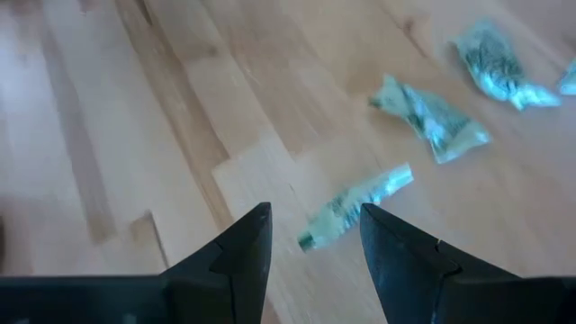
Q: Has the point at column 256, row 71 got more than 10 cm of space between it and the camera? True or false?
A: True.
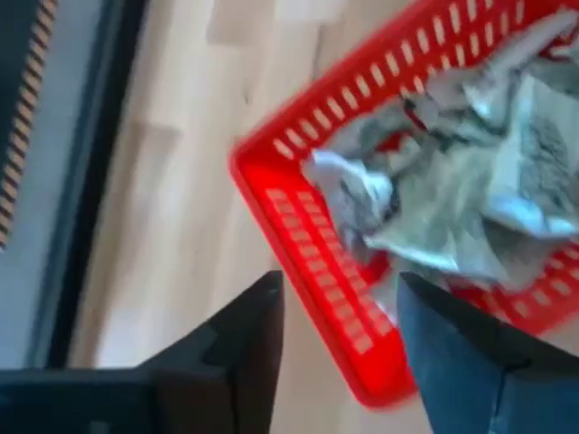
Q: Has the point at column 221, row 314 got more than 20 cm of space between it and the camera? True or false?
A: False.
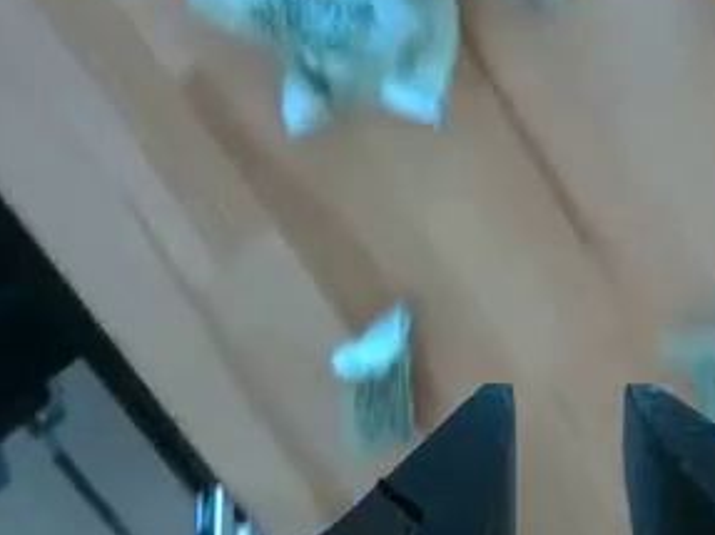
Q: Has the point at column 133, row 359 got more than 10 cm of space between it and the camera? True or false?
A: True.
